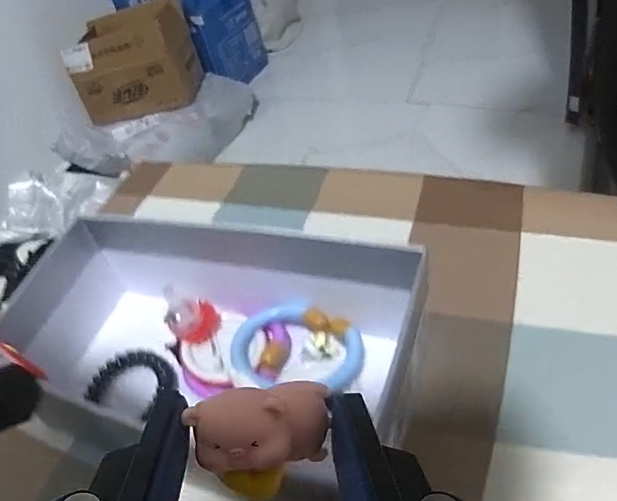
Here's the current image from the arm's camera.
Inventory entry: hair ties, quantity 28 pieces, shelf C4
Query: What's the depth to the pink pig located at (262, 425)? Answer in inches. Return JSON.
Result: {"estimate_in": 4.0}
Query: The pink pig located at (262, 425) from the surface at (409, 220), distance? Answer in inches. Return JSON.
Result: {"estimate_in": 8.2}
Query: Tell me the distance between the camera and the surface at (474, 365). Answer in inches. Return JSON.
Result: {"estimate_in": 8.6}
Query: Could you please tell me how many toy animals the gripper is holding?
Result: The gripper is holding one toy animal.
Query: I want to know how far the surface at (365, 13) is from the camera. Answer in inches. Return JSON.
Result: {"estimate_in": 63.9}
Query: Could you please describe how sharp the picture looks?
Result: Somewhat soft and blurry
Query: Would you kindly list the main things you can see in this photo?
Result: I can see a pink pig toy, a gripper, a grey open box with a blue ring and a black coiled band inside, a checked tablecloth, a brown cardboard box and some clear plastic wrapping.
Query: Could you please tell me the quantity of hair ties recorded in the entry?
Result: 28 pieces
